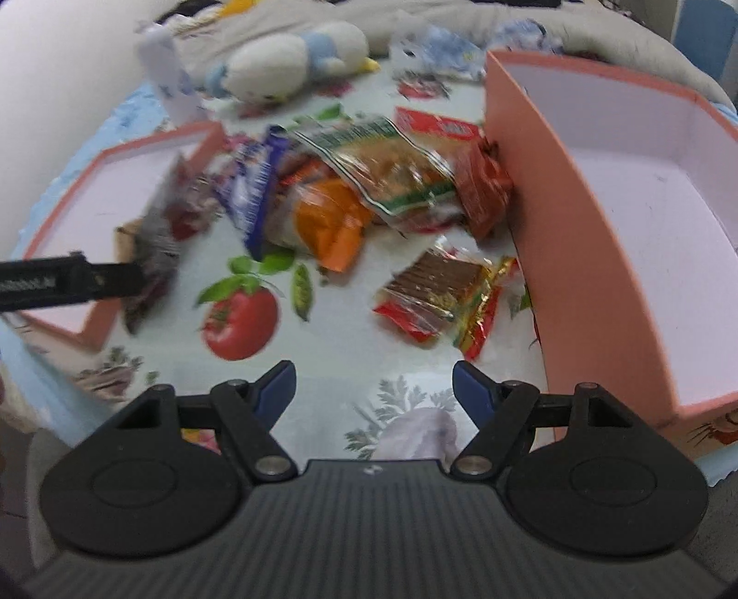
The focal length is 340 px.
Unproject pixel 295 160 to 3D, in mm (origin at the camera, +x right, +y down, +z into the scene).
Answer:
(-85, -135, 346)

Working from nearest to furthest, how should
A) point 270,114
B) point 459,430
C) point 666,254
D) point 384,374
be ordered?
point 459,430 → point 384,374 → point 666,254 → point 270,114

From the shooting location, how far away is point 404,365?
0.226 metres

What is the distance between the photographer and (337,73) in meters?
0.456

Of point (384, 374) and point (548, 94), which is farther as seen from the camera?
point (548, 94)

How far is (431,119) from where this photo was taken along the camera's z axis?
0.378 meters

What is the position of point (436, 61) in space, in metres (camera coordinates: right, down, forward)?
(0.101, -0.368, 0.466)

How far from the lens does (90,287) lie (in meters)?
0.130

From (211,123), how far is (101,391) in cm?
39.1

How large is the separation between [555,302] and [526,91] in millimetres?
250

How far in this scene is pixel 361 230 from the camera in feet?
0.912

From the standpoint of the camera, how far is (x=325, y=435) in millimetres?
204

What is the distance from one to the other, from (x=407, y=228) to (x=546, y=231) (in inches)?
5.03

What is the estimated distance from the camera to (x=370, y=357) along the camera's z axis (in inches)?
9.17

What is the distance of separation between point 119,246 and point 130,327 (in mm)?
79

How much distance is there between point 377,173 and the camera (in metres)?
0.278

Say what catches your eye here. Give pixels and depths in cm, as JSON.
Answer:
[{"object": "red-gold packet", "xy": [438, 295], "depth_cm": 23.8}, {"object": "box", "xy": [600, 231], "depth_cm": 12.7}]

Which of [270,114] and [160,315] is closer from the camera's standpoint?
[160,315]
